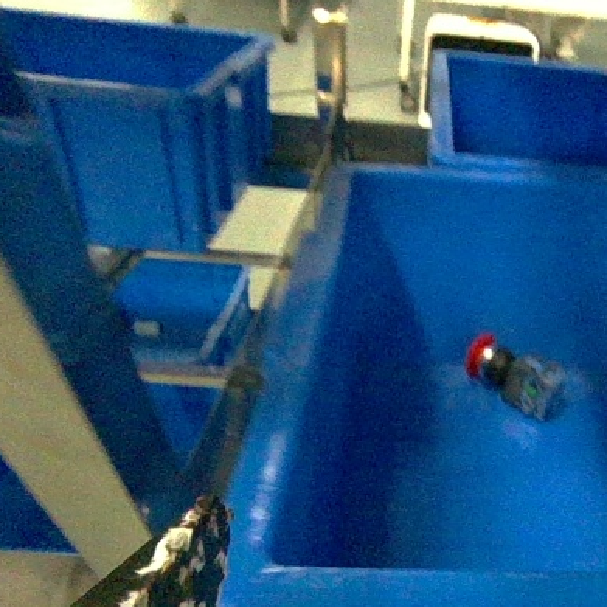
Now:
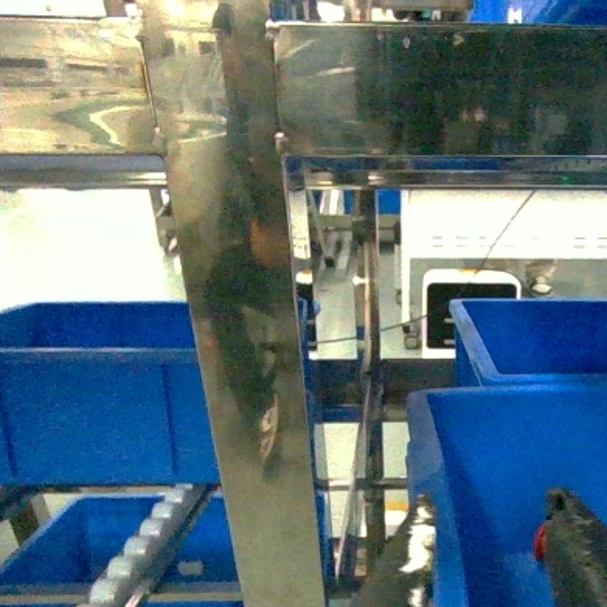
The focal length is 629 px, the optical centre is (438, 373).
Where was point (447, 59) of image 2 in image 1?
out of view
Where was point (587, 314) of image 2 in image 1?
[596, 88]
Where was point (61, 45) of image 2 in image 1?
out of view
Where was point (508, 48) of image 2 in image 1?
out of view
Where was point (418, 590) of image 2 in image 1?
on the gripper
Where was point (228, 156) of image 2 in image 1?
out of view
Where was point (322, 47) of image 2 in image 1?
out of view
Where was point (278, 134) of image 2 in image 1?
out of view
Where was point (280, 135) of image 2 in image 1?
out of view
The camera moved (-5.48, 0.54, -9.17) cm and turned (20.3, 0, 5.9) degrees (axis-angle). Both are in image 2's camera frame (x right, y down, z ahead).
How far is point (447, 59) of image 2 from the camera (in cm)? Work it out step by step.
Same point in image 1: out of view, so can't triangulate
Depth by eye ≈ 17.9 cm
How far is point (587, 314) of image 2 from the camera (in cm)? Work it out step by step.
Same point in image 1: (596, 88)
Lens distortion: small
Without the rotation = (596, 88) rotated by (-20.3, 0, -5.9) degrees = (565, 315)
Shift in x = 565 − 587 = -22 px
Pixels from centre = 565 − 438 = 127 px
Depth = (focal length × move right − pixels from centre × move ahead) ÷ shift = (629 × (-5.48) − 127 × (-9.17)) ÷ (-22) = (-3446.92 − (-1164.59)) ÷ (-22) = -2282.33 ÷ (-22) = 103.7 cm
